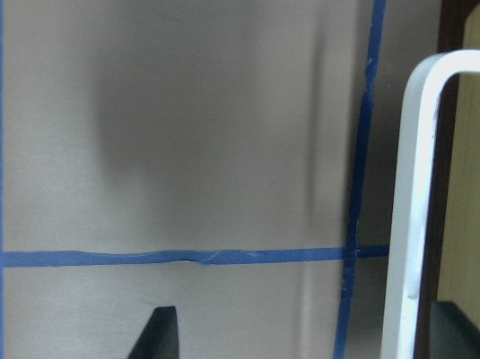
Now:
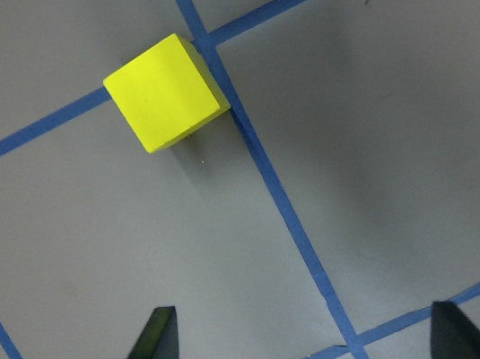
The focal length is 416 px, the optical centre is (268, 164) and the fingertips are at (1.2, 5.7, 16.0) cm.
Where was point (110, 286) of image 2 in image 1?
out of view
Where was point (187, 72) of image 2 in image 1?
out of view
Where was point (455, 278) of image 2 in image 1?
[144, 237]
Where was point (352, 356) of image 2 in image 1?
out of view
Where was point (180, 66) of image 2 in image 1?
out of view
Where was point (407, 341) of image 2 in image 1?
[58, 281]
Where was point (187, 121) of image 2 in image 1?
out of view
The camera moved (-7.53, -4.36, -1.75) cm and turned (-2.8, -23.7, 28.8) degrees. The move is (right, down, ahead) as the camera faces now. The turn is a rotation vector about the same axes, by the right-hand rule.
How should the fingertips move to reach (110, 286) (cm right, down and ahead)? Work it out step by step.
In image 1: out of view, so can't triangulate
Depth ≈ 31.0 cm
Right of the camera = (x − centre x) × depth ÷ focal length = (110 − 268) × 31.0 ÷ 416 = -11.8 cm
Down from the camera = (y − centre y) × depth ÷ focal length = (286 − 164) × 31.0 ÷ 416 = 9.1 cm
From the fingertips = (right, down, depth) − fingertips = (-11.8, 9.1, 31.0) − (1.2, 5.7, 16.0) = (-13.0, 3.4, 15.0) cm
Would the fingertips close on that exact spot? no
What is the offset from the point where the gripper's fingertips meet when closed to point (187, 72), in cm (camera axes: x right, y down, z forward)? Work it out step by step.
In image 1: out of view, so can't triangulate
Depth ≈ 23.8 cm
Right of the camera = (x − centre x) × depth ÷ focal length = (187 − 268) × 23.8 ÷ 416 = -4.6 cm
Down from the camera = (y − centre y) × depth ÷ focal length = (72 − 164) × 23.8 ÷ 416 = -5.3 cm
From the fingertips = (right, down, depth) − fingertips = (-4.6, -5.3, 23.8) − (1.2, 5.7, 16.0) = (-5.8, -11.0, 7.8) cm
Would the fingertips close on that exact spot? no
